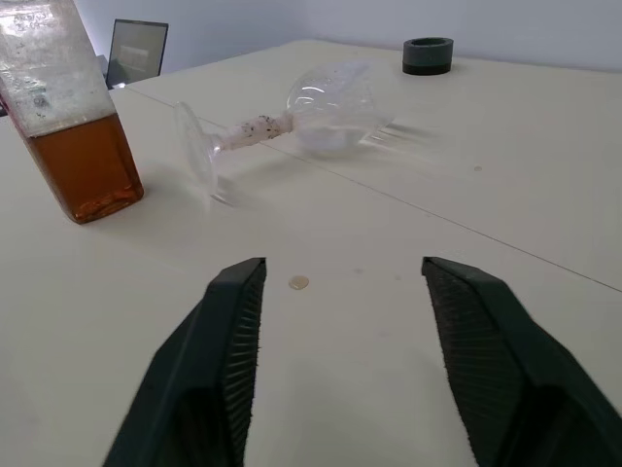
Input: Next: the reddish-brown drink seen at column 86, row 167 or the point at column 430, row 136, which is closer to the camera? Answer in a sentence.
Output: When the reddish-brown drink seen at column 86, row 167 and the point at column 430, row 136 are compared by distance to the camera, the closer is the reddish-brown drink seen at column 86, row 167.
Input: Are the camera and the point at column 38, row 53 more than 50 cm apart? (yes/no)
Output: no
